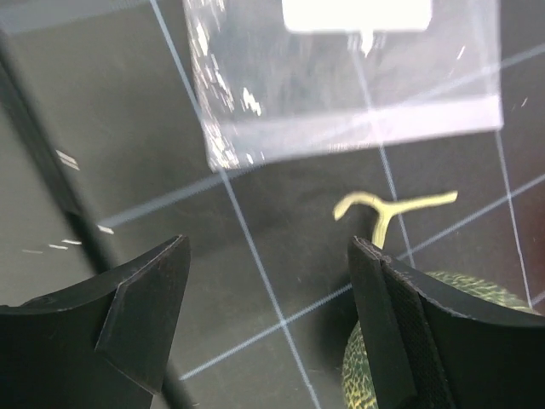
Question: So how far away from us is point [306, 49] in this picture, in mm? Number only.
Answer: 203

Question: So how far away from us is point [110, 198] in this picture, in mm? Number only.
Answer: 178

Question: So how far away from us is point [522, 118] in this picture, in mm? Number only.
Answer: 270

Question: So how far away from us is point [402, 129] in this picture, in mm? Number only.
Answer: 233

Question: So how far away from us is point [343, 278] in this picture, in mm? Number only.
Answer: 233

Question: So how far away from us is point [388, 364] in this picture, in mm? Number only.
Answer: 98

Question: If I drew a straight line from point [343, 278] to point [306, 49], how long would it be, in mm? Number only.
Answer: 152

